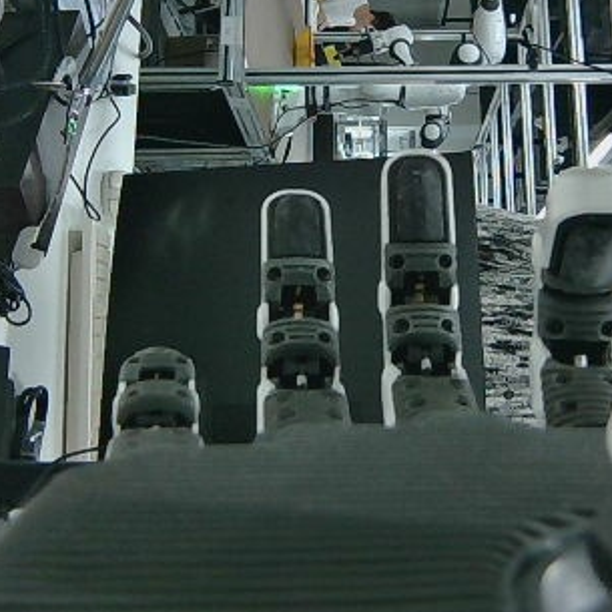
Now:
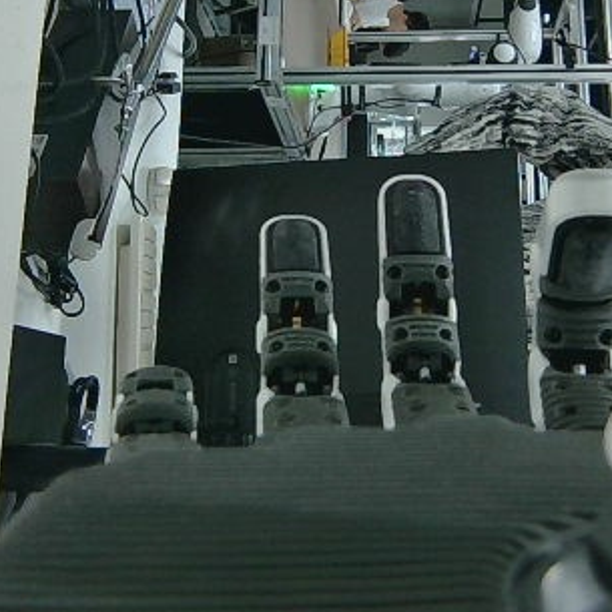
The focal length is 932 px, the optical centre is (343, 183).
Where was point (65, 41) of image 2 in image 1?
[9, 43]
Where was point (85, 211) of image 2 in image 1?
[28, 219]
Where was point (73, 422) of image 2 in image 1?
[20, 434]
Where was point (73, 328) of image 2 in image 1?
[19, 337]
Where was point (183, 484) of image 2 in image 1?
on the gripper
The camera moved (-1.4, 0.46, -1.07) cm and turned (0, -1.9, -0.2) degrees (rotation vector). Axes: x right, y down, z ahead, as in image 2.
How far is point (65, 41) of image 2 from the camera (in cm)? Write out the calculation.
Match in image 1: (9, 43)
Lens distortion: small
Corrected for the turn = (9, 43) rotated by (0, 1.9, 0.2) degrees = (44, 43)
Parallax in x = 44 − 65 = -21 px
Pixels from centre = 44 − 343 = -299 px
Depth = (focal length × move right − pixels from centre × move ahead) / parallax = (932 × (-1.4) − (-299) × (-1.07)) / (-21) = (-1304.8 − 319.93) / (-21) = -1624.73 / (-21) = 77.4 cm
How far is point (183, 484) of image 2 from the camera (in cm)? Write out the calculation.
Match in image 1: it moves with the camera, so can't triangulate
Depth ≈ 8.5 cm
